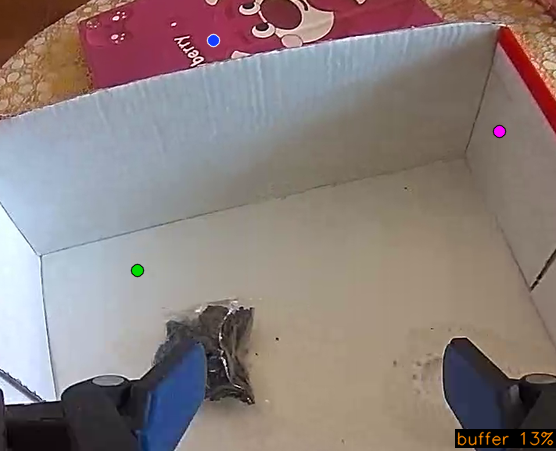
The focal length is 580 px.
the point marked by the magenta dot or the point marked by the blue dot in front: the point marked by the magenta dot
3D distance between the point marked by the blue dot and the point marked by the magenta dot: 20.1 cm
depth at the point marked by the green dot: 31.2 cm
